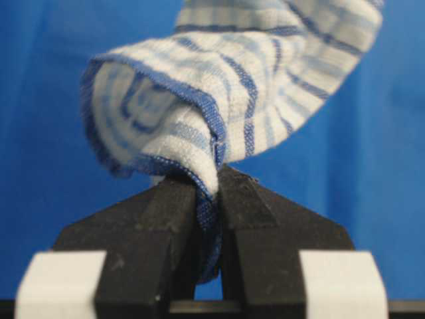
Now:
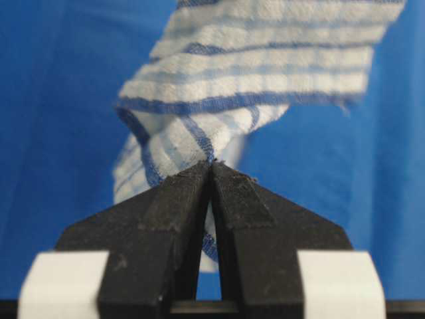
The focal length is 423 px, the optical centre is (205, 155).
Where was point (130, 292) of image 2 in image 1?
on the gripper
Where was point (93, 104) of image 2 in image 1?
[56, 139]
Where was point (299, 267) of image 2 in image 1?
on the gripper
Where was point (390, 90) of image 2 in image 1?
[333, 118]
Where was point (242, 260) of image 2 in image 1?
on the gripper
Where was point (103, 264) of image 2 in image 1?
on the gripper
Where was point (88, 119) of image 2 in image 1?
[51, 153]
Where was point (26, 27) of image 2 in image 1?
out of view
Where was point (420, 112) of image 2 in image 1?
[362, 137]
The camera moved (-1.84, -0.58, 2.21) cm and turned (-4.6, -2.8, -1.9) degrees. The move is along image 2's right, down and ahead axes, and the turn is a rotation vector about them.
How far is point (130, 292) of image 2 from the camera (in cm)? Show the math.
Match in image 1: it moves with the camera, so can't triangulate
Depth by eye ≈ 7.1 cm
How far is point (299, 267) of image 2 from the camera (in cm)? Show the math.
Match in image 1: it moves with the camera, so can't triangulate
Depth by eye ≈ 7.5 cm
